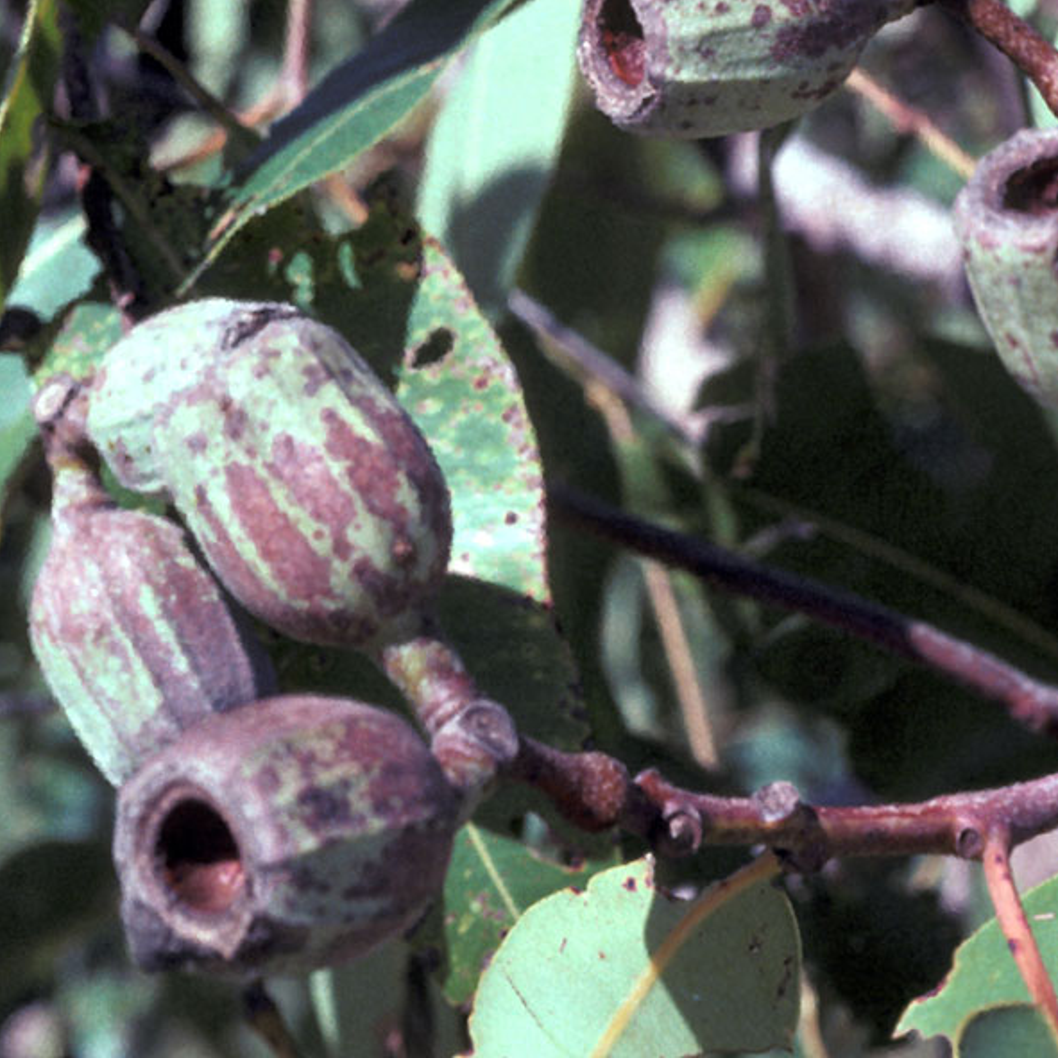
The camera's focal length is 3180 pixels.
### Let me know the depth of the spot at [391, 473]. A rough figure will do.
~0.27 m.

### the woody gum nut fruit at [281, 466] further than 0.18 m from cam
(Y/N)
Y.

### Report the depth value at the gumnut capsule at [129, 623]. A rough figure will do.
~0.27 m.

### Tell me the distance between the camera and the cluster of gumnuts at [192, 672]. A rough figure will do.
~0.27 m.

